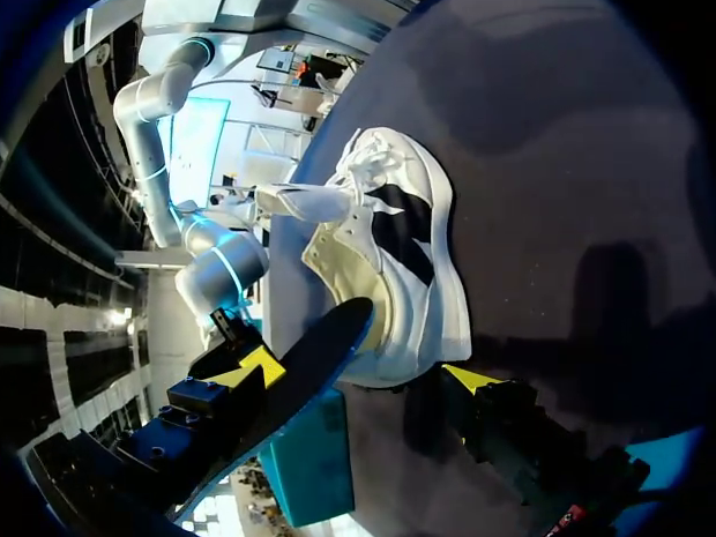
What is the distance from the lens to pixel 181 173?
1549 mm

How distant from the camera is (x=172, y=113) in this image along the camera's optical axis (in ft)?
1.12

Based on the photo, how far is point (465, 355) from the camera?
0.18m

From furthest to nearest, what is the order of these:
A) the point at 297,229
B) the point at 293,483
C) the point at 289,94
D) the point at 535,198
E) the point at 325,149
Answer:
the point at 289,94, the point at 297,229, the point at 325,149, the point at 293,483, the point at 535,198

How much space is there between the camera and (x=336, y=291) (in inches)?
8.66

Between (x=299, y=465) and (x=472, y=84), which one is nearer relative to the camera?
(x=472, y=84)

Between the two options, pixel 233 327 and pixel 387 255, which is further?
pixel 233 327

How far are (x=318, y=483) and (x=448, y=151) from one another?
54.7cm

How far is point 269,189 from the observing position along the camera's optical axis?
0.558 feet

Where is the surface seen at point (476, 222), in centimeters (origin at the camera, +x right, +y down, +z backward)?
(10.6, -4.2, -19.8)

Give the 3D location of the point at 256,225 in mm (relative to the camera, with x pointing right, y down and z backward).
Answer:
(-1770, -763, -4000)

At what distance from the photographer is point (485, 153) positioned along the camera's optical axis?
0.18 metres

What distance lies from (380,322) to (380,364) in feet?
0.10

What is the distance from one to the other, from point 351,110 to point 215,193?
3881 mm

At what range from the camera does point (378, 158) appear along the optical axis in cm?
21.8

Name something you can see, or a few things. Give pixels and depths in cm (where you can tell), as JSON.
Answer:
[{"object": "black insole", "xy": [326, 345]}, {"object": "white laced shoe", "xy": [394, 243], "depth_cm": 18.6}]

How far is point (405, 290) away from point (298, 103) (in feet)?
10.62

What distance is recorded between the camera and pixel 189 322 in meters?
5.89
